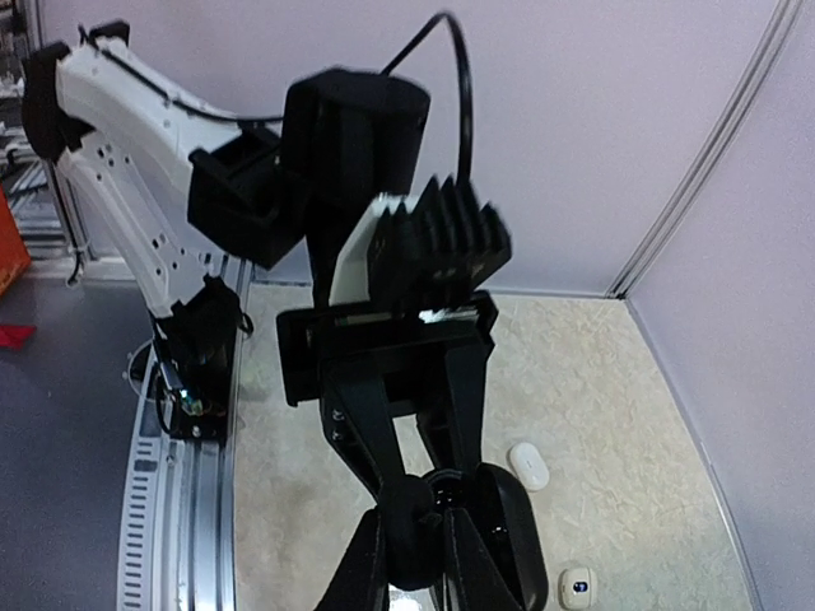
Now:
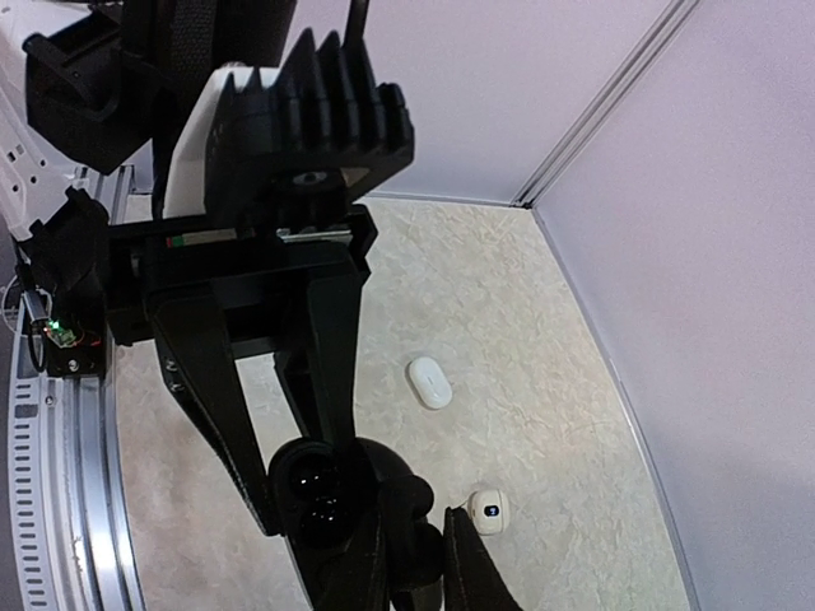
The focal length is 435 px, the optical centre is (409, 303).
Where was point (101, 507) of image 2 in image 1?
[209, 558]
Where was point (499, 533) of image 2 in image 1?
[586, 609]
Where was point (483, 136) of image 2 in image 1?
[577, 232]
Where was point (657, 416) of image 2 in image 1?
[746, 497]
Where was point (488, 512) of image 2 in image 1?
[577, 588]
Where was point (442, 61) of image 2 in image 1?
[536, 164]
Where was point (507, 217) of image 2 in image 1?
[602, 308]
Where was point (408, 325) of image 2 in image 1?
[510, 413]
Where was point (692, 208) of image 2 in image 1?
[773, 287]
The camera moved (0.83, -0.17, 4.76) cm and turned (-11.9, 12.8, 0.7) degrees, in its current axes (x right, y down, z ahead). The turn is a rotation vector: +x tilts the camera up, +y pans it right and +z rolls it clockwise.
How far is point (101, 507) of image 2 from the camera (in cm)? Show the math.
Match in image 1: (209, 558)
Lens distortion: too large to triangulate
Depth by eye ≈ 30.8 cm
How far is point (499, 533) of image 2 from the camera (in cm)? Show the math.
Match in image 1: (586, 609)
Lens distortion: too large to triangulate
Depth by eye ≈ 45.6 cm
